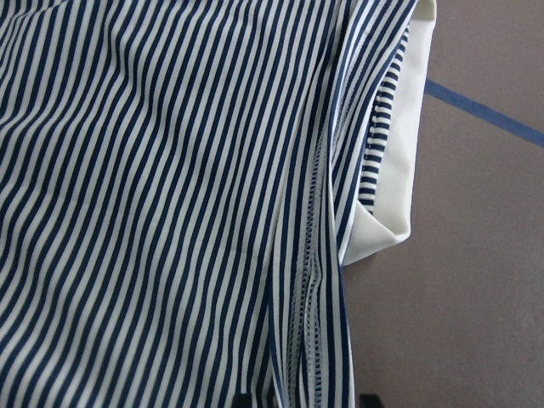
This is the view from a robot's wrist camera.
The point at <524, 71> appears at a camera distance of 0.264 m.
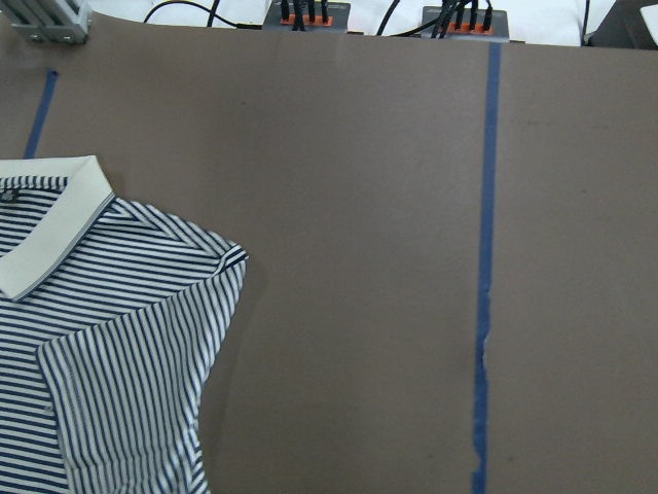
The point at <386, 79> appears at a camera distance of 0.420 m.
